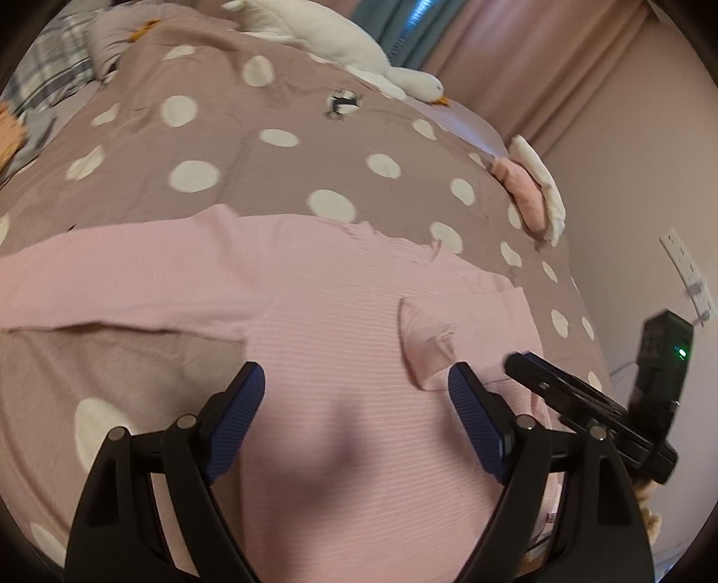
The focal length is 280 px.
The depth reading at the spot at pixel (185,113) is 32cm.
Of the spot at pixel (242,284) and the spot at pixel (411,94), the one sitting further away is the spot at pixel (411,94).
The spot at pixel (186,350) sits 18cm from the camera.
